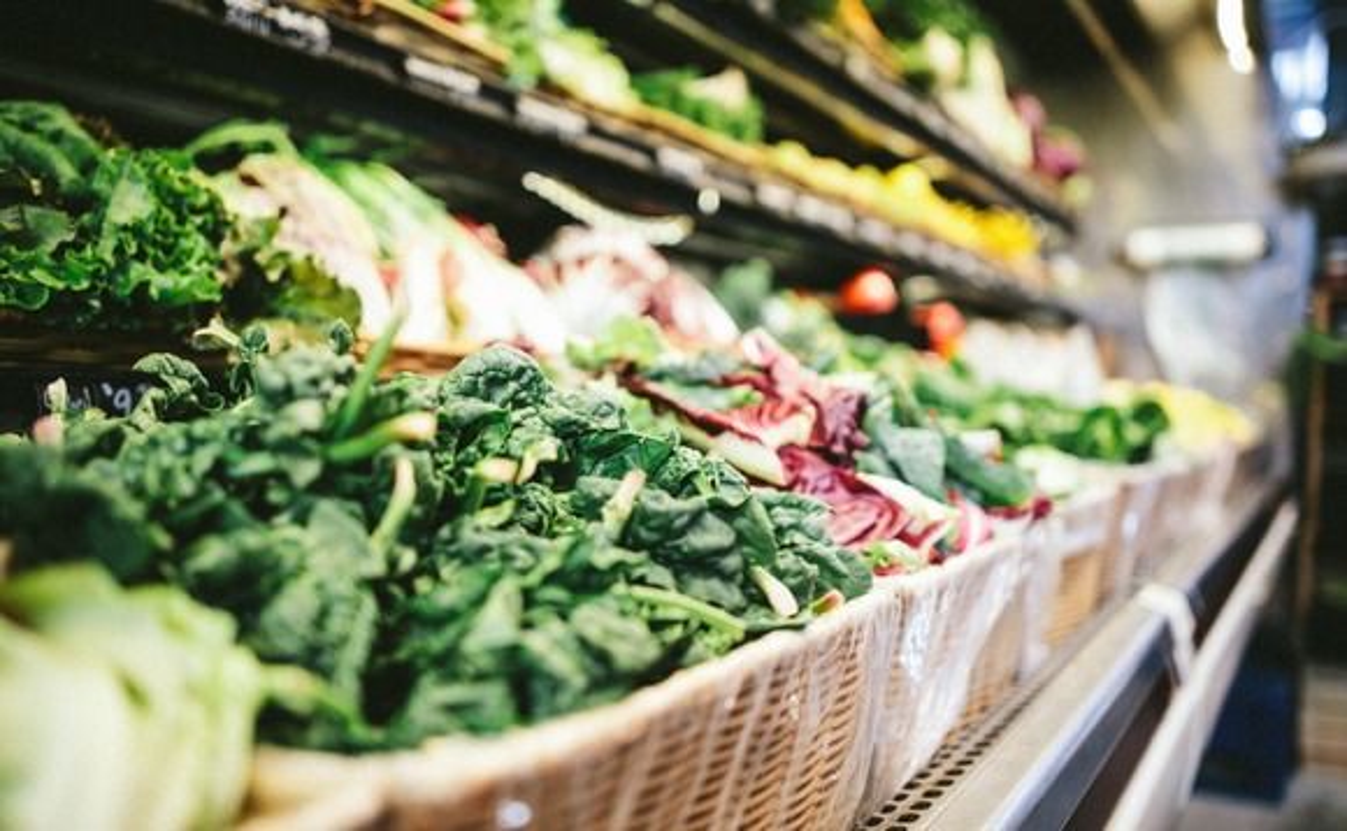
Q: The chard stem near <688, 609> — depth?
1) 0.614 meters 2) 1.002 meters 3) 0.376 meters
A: 1)
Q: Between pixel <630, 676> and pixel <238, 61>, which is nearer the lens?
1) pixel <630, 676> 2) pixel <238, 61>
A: 1)
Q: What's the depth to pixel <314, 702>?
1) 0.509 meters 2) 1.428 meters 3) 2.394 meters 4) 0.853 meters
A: 1)
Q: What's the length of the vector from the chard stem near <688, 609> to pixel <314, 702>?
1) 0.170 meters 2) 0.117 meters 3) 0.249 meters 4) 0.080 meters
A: 1)
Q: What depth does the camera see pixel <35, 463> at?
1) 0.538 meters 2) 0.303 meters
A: 1)
